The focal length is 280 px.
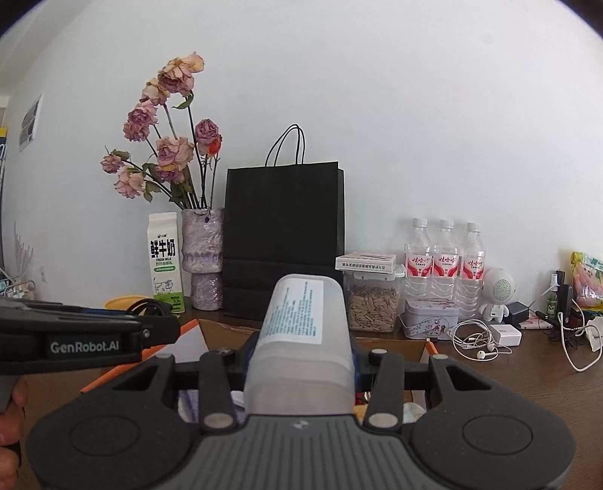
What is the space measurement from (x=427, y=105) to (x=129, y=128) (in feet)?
2.302

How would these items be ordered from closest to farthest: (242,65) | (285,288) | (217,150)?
(285,288) → (217,150) → (242,65)

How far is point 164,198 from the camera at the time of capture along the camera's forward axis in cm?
74.5

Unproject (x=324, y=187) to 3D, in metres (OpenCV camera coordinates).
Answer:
(0.042, -0.159, 0.514)

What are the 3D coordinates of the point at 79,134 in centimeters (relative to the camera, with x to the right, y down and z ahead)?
(-98.5, -60.8, 82.9)

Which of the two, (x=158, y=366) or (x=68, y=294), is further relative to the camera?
(x=68, y=294)

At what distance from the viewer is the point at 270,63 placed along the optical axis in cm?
59.6

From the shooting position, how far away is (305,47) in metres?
0.563

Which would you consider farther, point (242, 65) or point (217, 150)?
point (242, 65)

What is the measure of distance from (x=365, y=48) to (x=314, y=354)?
75.3 cm

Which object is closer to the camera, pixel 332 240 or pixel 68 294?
pixel 332 240

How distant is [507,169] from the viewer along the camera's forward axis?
49.7cm

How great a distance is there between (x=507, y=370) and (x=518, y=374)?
23 millimetres

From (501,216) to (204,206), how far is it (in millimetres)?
685

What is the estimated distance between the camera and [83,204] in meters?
0.868

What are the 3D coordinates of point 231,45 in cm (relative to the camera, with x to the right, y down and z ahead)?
(-20.8, -67.1, 60.6)

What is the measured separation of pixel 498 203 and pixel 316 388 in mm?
661

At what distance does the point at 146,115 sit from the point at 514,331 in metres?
0.853

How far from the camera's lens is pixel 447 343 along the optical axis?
0.465 m

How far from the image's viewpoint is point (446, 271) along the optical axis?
536 millimetres

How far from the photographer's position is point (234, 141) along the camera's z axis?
65.9cm

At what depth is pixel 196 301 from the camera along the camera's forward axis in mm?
646

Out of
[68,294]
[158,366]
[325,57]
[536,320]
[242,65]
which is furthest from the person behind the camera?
[68,294]
